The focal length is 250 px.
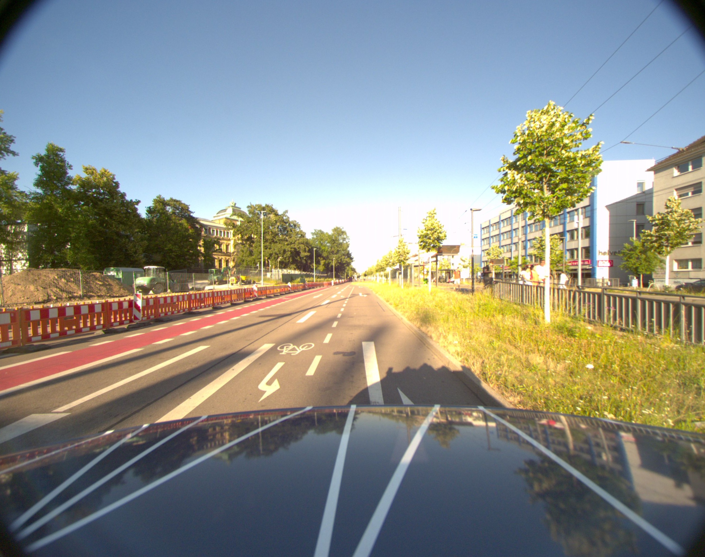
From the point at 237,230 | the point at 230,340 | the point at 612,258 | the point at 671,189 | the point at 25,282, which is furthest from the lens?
the point at 237,230

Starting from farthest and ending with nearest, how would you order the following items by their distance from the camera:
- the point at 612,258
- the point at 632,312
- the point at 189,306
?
the point at 612,258, the point at 189,306, the point at 632,312

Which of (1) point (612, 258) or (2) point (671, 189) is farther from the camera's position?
(1) point (612, 258)

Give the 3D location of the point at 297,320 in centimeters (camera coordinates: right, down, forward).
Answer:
(-231, 162, 1025)

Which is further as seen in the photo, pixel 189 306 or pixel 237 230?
pixel 237 230

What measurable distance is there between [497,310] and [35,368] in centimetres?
1226

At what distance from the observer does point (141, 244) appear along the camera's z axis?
1505 inches

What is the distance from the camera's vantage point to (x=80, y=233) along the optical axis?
30568 millimetres

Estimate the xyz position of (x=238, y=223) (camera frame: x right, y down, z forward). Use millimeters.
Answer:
(-30783, -15295, 66328)

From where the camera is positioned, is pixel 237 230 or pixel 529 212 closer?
pixel 529 212

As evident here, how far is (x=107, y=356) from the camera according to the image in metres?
5.95

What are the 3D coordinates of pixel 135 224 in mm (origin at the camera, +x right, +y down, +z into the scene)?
(-34135, -8884, 38733)

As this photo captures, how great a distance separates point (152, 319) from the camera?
10.5 meters

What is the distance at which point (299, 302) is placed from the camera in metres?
18.5

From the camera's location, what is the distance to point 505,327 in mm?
6573

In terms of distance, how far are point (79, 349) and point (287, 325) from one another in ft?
18.4

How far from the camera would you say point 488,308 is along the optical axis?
8.36m

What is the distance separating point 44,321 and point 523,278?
49.6 feet

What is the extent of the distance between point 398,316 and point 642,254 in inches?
1463

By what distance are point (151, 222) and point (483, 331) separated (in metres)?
53.3

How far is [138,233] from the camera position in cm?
3801

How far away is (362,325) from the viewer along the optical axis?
8697 mm

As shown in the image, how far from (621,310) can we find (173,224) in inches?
2106
